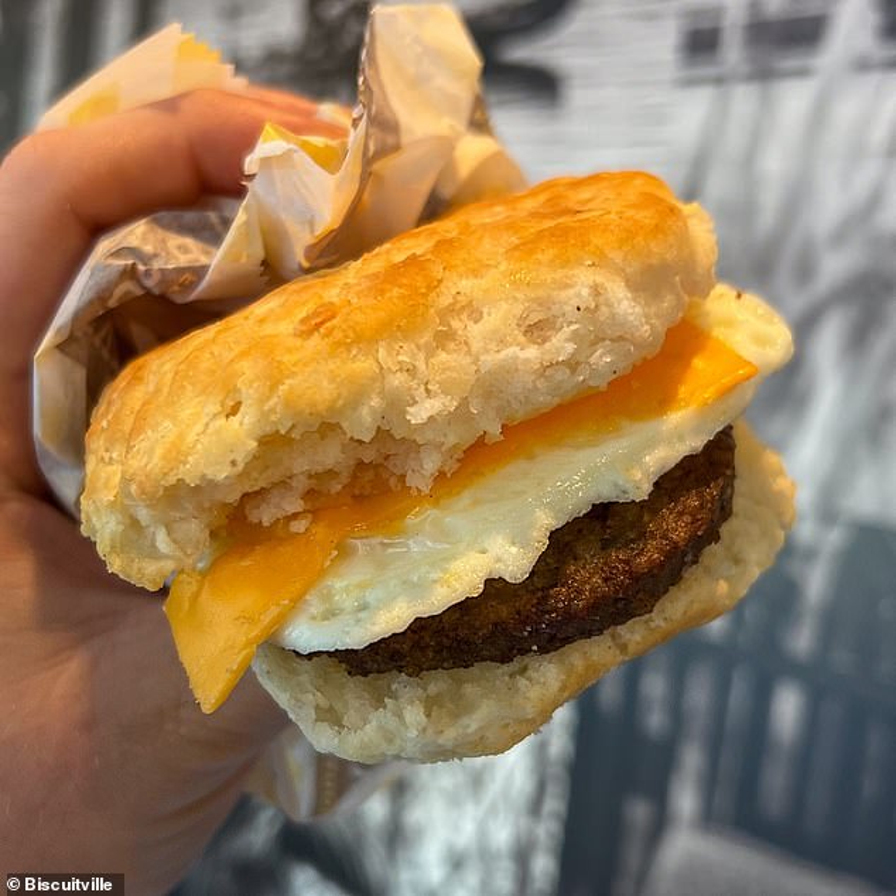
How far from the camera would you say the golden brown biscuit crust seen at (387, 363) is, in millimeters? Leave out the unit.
166

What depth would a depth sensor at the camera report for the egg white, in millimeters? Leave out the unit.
177

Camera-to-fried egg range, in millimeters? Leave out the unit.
178

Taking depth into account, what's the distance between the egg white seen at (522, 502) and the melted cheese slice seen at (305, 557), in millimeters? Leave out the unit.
30

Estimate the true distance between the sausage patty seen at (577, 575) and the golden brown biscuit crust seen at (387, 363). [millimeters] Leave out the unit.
41

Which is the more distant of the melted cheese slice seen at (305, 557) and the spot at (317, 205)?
spot at (317, 205)

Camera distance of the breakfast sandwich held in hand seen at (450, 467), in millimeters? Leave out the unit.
178

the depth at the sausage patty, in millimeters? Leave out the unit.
179

